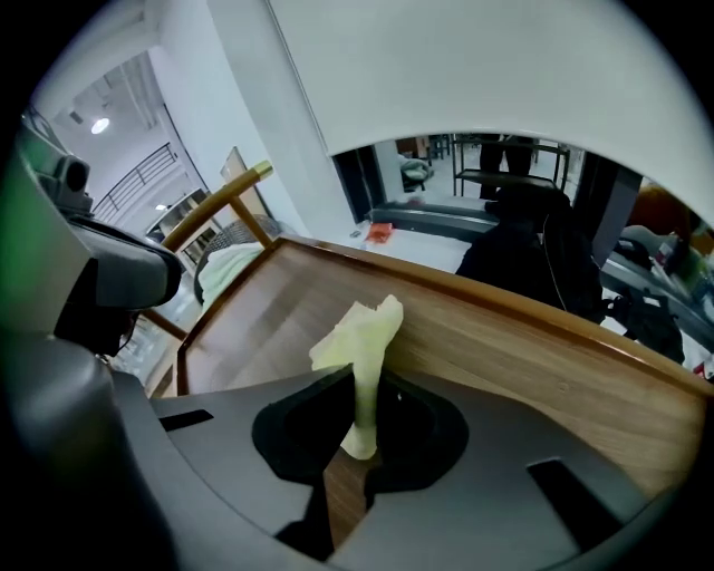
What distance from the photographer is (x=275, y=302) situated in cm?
19.2

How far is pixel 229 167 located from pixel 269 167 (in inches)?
35.87

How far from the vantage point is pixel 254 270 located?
0.263 metres

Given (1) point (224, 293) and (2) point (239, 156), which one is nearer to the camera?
(1) point (224, 293)

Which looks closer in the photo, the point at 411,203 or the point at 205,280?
the point at 205,280

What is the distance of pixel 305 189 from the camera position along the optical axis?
22.25 inches

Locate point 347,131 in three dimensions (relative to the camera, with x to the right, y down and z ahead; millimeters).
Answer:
(-52, -491, 429)

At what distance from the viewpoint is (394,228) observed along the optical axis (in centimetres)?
73.1

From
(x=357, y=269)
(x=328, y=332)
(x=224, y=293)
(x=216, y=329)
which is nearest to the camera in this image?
(x=328, y=332)

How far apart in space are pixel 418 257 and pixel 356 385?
540 millimetres

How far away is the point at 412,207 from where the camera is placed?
74.0 centimetres

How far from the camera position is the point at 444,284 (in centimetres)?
11.9

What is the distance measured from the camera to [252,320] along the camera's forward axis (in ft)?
0.607

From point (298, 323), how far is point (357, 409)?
0.322 feet

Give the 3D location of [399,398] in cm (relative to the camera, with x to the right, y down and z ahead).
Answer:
(1.8, 5.7, 7.3)

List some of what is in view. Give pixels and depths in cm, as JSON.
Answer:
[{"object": "shelf", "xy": [513, 346], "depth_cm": 8.4}]

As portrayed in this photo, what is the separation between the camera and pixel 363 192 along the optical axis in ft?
2.482

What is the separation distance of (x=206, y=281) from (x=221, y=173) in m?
0.921
